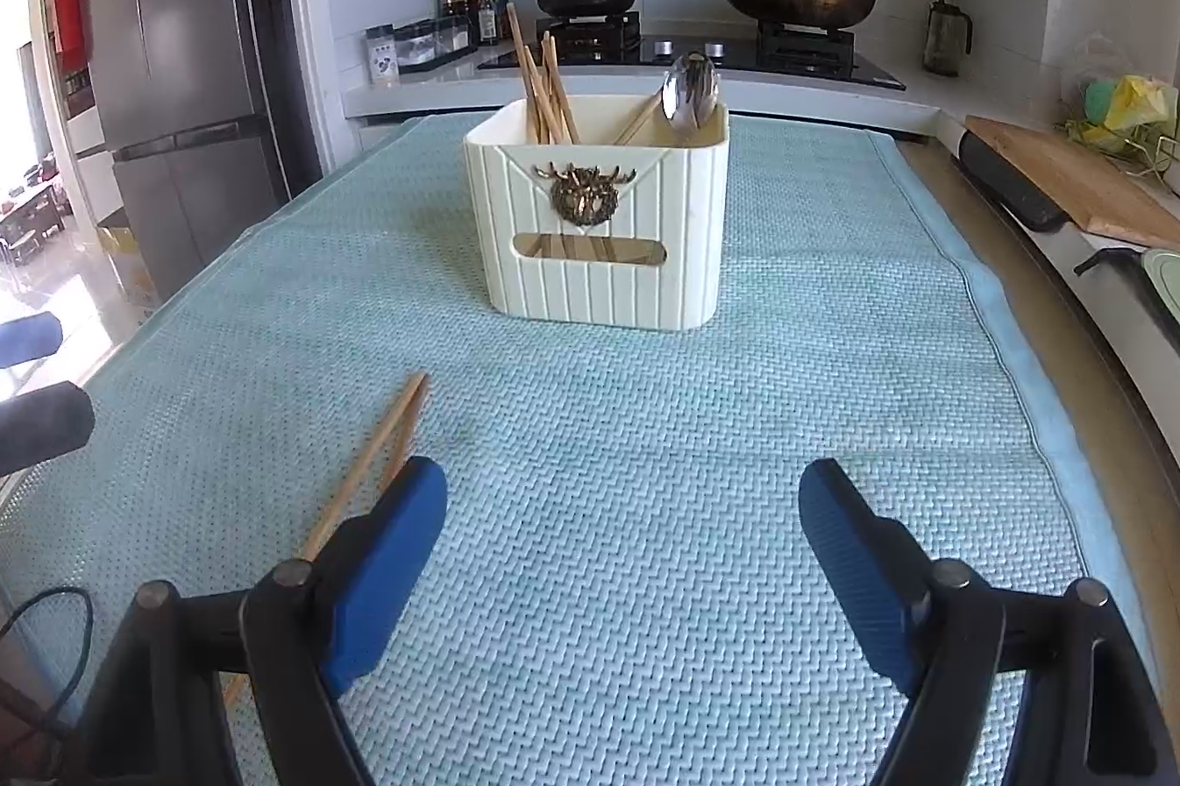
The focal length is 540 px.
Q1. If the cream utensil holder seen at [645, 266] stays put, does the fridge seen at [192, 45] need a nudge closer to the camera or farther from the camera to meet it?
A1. closer

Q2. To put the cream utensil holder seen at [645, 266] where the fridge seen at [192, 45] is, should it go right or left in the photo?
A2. left

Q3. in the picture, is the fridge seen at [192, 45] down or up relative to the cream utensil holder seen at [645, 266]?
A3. up

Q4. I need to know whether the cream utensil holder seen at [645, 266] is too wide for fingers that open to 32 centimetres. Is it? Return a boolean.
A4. false

